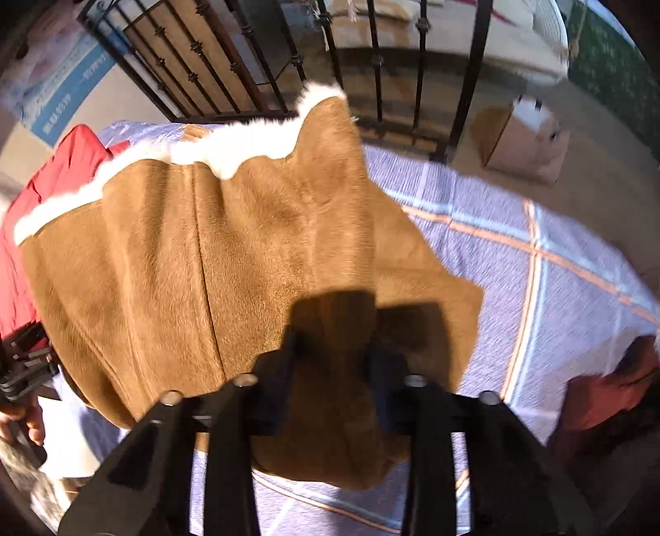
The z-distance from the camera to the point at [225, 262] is 0.163 meters.
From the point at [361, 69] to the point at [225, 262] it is 1.132 meters.
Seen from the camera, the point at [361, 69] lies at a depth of 0.850 meters.
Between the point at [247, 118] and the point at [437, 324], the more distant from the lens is the point at [247, 118].
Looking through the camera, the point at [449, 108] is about 0.755 meters away.
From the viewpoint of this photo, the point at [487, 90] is 0.734 meters away.
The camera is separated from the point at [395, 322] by 0.151 meters.
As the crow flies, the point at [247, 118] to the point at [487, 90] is 1.016 meters.
